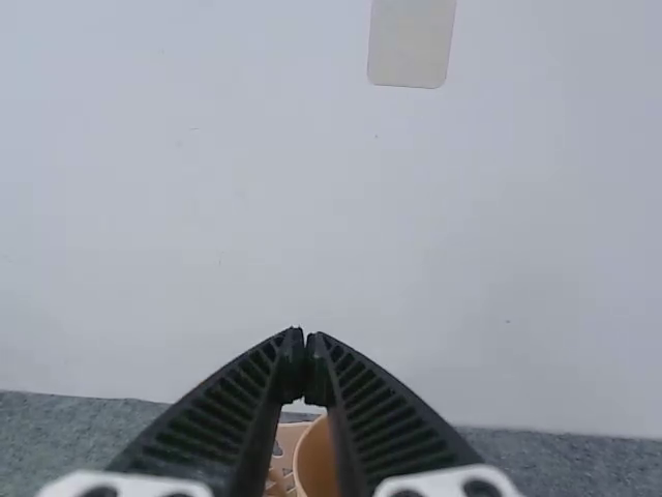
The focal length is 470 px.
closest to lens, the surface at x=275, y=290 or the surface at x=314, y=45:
the surface at x=314, y=45
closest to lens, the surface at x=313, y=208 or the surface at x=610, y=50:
the surface at x=610, y=50
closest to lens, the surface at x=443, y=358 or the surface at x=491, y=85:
the surface at x=491, y=85
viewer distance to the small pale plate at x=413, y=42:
0.321 m
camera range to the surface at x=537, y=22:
0.308 m
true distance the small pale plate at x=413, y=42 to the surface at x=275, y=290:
0.237 m
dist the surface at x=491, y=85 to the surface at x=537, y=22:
0.046 m
